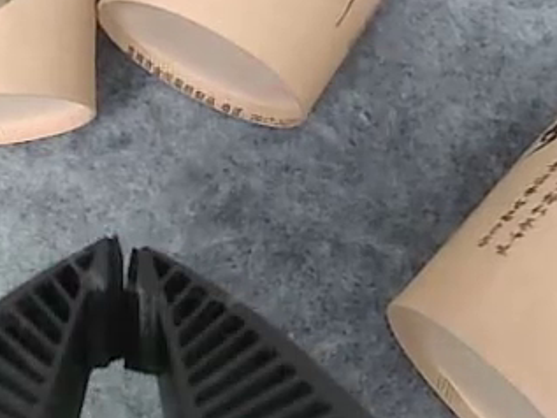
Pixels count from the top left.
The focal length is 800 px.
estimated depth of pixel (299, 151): 0.199 metres
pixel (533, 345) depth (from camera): 0.149 metres
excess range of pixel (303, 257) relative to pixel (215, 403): 0.097 metres
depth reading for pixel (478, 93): 0.213 metres
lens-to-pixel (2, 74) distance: 0.138 metres
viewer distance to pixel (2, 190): 0.181 metres
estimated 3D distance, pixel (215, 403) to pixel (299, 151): 0.110 metres
